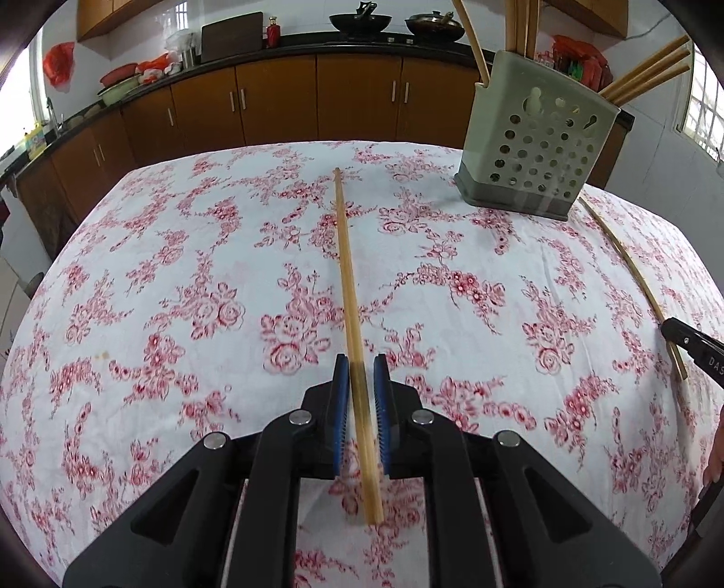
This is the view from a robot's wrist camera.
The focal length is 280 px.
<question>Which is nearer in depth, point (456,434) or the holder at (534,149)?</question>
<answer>point (456,434)</answer>
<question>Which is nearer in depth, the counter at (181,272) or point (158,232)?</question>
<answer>counter at (181,272)</answer>
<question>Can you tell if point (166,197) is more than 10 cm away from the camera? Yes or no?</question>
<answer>Yes</answer>
